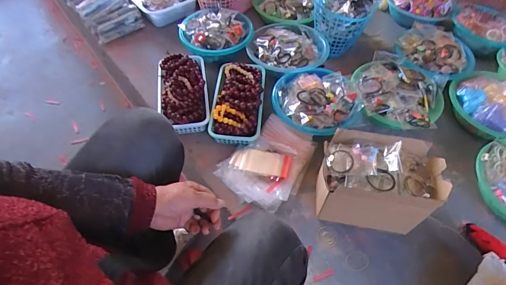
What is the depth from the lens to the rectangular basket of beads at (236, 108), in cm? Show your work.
Edge pixels: (243, 63), (231, 144)
Physical span across the view ≈ 21.8 cm
Span in the image = √((243 − 231)² + (144 − 63)²) = 82 px
Focal length ≈ 320 px
Distance = focal length × physical span ÷ span in the image = 320 × 21.8 ÷ 82 = 85.1 cm
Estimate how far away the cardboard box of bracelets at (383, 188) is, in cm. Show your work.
Edge pixels: (318, 171), (450, 193)
Physical span across the view ≈ 27.6 cm
Span in the image = √((450 − 318)² + (193 − 171)²) = 134 px
Distance = focal length × physical span ÷ span in the image = 320 × 27.6 ÷ 134 = 65.9 cm
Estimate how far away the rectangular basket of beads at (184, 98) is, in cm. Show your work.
Edge pixels: (184, 54), (184, 134)
Physical span across the view ≈ 21.5 cm
Span in the image = 134 − 54 = 80 px
Distance = focal length × physical span ÷ span in the image = 320 × 21.5 ÷ 80 = 86.0 cm
